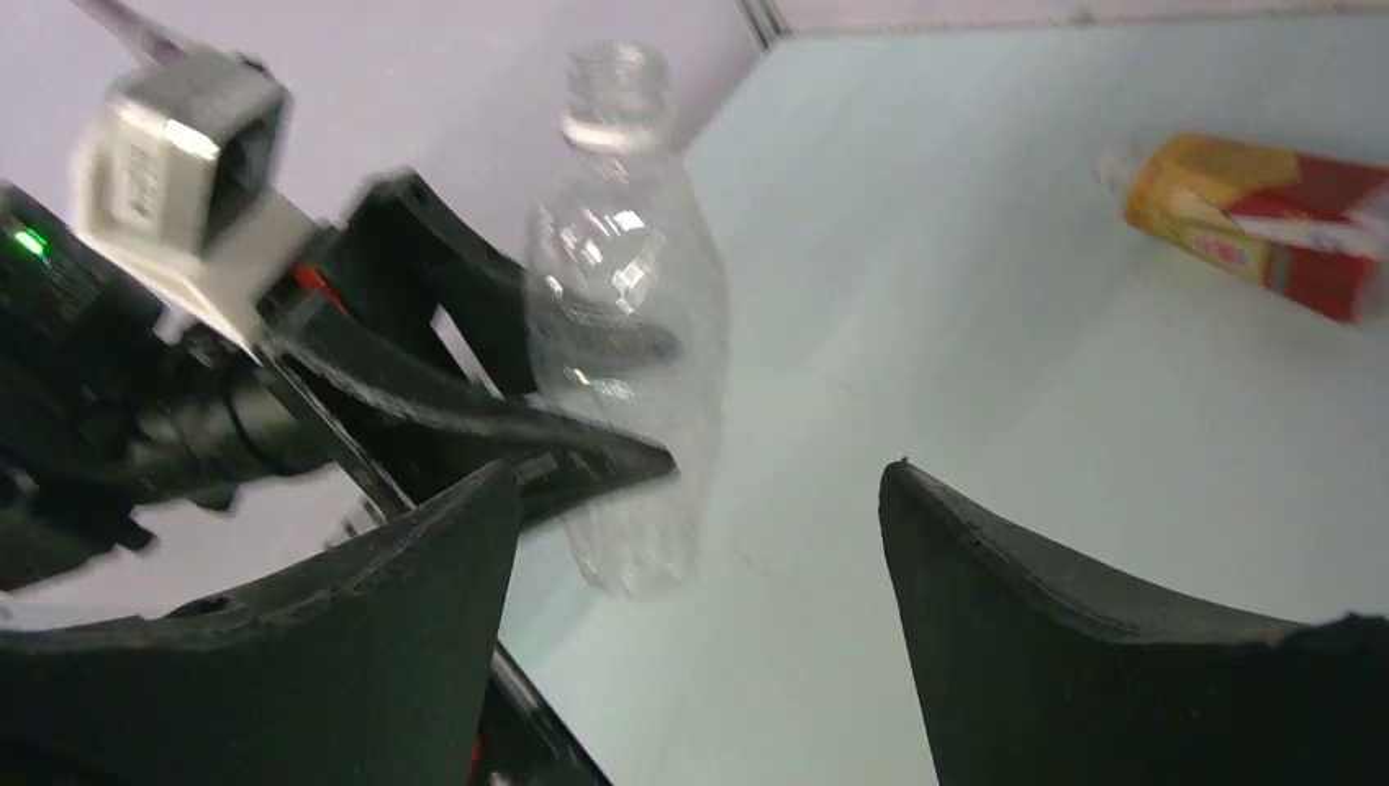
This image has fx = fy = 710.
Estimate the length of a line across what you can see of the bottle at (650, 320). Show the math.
Actual size ~ 6.2 cm
Edge pixels: (528, 320), (728, 320)
Size in the image = 728 - 528 = 200 px
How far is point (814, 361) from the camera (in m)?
0.548
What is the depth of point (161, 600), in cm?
67.3
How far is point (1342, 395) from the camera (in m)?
0.359
